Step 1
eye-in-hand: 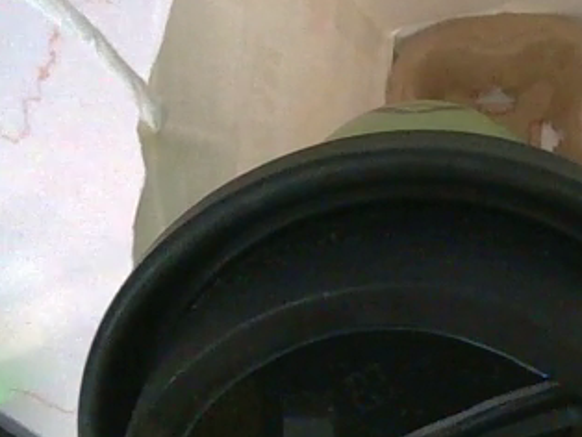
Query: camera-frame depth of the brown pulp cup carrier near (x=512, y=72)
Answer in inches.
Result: 13.7 inches.
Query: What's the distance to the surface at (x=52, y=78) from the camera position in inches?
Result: Approximately 18.0 inches.
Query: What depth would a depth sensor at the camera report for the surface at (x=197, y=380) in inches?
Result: Depth: 2.9 inches.
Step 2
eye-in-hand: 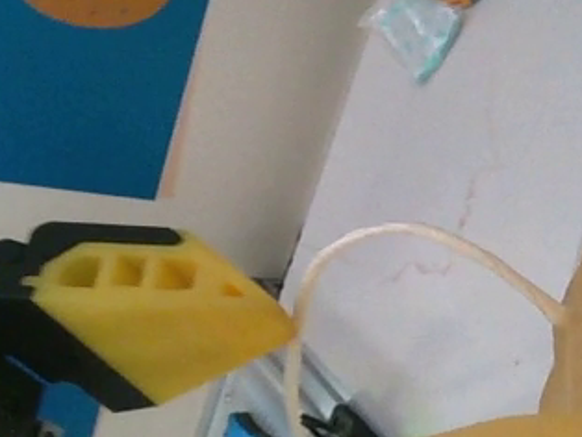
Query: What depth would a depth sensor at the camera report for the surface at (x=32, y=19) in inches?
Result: Close to 24.3 inches.
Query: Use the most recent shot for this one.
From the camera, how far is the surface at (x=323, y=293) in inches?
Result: About 27.8 inches.
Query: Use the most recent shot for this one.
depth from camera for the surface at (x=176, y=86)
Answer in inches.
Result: 27.3 inches or so.
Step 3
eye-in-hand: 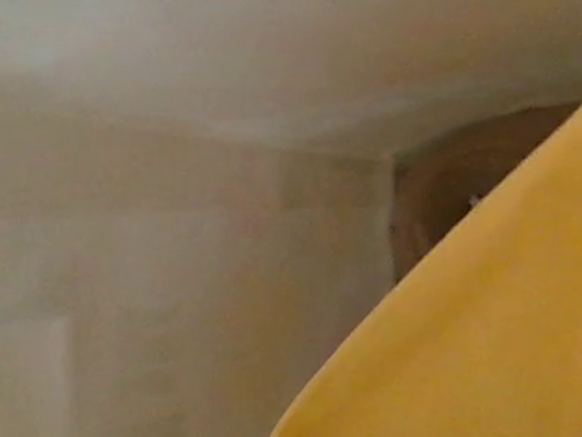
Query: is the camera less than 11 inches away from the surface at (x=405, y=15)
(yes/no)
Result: Yes
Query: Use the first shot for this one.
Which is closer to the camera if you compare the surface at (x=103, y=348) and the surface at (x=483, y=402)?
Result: The surface at (x=483, y=402) is the nearer one.
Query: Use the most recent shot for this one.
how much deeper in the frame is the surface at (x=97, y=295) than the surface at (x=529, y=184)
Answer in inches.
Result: That's about 2.2 inches.
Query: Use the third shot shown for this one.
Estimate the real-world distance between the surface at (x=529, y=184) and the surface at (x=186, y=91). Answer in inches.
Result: It's about 2.9 inches.
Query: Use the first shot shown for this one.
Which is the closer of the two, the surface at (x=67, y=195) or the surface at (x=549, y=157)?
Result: The surface at (x=549, y=157) is closer to the camera.
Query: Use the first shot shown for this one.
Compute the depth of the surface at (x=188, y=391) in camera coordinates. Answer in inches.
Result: The camera is 2.9 inches from the surface at (x=188, y=391).
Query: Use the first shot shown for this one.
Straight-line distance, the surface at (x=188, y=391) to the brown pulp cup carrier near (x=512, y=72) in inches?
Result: I'd say 12.2 inches.
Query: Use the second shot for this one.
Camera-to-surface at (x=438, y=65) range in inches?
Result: Its depth is about 23.6 inches.
